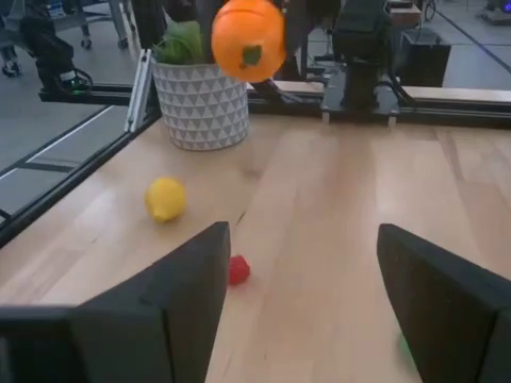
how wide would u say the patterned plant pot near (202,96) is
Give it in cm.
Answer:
Somewhere near 12.3 cm.
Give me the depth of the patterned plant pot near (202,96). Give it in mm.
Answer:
It's about 462 mm away.
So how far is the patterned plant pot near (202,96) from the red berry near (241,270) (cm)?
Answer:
About 26.1 cm, straight-line.
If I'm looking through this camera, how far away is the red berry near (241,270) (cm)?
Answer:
Maybe 30.0 cm.
